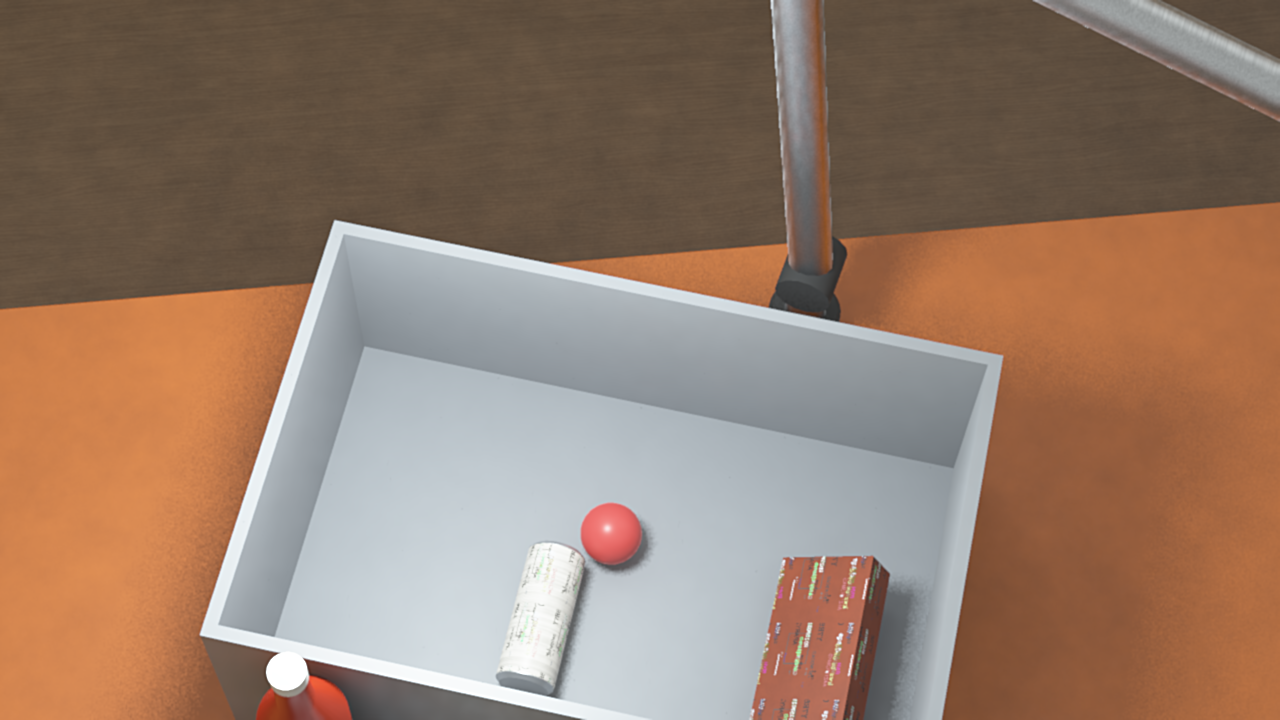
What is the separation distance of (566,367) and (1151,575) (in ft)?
1.898

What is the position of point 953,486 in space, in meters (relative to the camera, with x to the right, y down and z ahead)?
(0.289, 0.117, 2.178)

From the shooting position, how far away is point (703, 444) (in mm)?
2242

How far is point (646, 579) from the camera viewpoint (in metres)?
2.178

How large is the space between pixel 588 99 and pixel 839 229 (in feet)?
1.259

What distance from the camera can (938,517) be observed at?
2.212 meters

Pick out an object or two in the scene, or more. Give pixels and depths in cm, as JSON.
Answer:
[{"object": "ball", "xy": [611, 533], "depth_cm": 214.0}]

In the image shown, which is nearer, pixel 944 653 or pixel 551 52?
pixel 944 653

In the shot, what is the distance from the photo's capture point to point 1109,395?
2.277m

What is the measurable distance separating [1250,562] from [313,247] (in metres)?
1.348

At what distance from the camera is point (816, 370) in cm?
212.1

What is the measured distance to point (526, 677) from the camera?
2080 mm

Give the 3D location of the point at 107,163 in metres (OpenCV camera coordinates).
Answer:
(-0.700, -0.258, 3.103)

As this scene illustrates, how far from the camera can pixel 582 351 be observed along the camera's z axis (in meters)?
2.190

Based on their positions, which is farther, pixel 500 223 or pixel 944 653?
pixel 500 223

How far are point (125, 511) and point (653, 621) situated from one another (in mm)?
504

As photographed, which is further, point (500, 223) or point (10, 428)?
point (500, 223)

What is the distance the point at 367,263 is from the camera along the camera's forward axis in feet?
6.984
